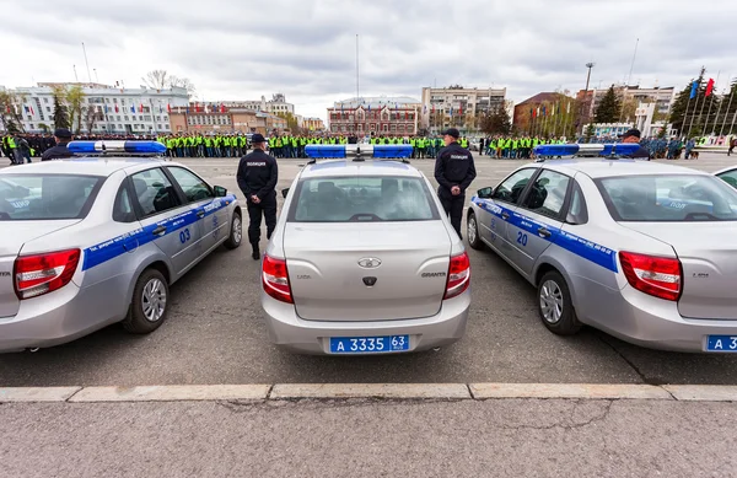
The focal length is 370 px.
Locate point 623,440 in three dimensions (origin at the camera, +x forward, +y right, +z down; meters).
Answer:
(2.30, 1.58, 1.25)

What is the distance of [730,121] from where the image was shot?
61.1m

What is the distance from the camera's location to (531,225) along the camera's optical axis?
4062mm

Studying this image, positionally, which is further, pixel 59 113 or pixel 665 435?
pixel 59 113

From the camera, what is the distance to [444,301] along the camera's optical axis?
269 centimetres

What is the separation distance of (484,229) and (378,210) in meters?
2.98

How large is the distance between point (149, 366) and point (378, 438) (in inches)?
80.7

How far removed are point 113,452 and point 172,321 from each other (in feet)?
5.83

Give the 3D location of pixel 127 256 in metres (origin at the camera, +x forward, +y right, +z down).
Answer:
(3.29, -2.14, 0.15)

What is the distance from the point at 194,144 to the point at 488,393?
97.9 ft

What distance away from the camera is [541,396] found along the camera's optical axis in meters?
2.71

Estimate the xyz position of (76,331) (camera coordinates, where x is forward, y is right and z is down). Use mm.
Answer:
(2812, -2212, 699)

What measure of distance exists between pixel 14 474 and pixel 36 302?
1092 mm

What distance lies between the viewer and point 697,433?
235 centimetres

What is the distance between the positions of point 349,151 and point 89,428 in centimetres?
370

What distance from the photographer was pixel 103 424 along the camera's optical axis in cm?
243

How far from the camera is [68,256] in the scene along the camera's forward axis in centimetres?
273

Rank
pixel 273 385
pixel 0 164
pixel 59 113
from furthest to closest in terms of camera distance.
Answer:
pixel 59 113, pixel 0 164, pixel 273 385

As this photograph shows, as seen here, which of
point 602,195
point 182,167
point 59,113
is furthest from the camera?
point 59,113

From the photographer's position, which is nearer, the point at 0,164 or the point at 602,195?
the point at 602,195

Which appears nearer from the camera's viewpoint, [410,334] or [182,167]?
[410,334]

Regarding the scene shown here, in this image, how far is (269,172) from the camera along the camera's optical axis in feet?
18.7

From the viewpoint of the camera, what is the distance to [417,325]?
2619 mm
